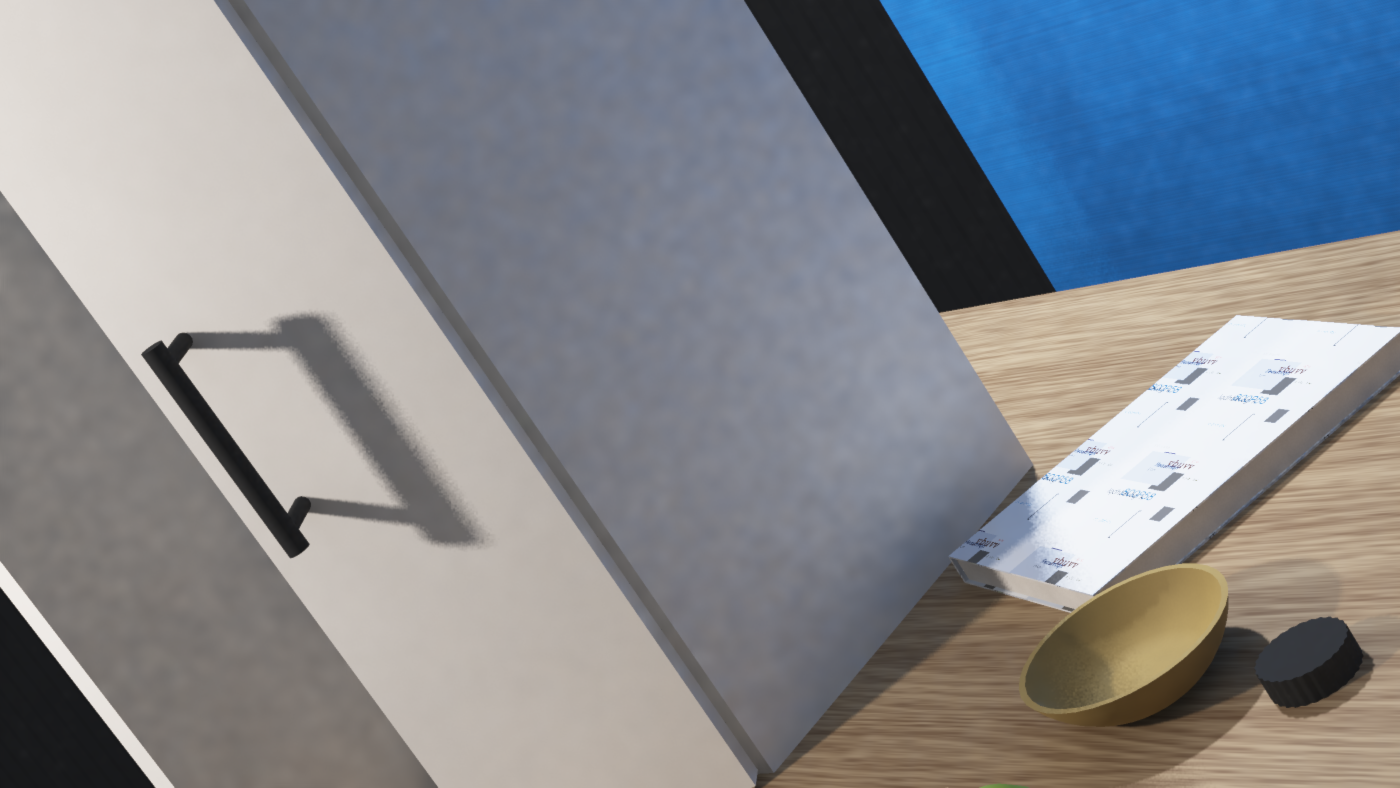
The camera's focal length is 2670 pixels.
Input: How much more depth does the surface at (952,261) have than the book at (1181,459)?
Output: 2.87 m
Input: Give me the range from the camera to the cap at (1309,662).
Output: 1.03 m
Input: How far from the camera would you say the bowl at (1129,648) is?
Output: 1.14 m
Input: I'd like the distance from the camera to the surface at (1073,715).
Output: 1.08 m
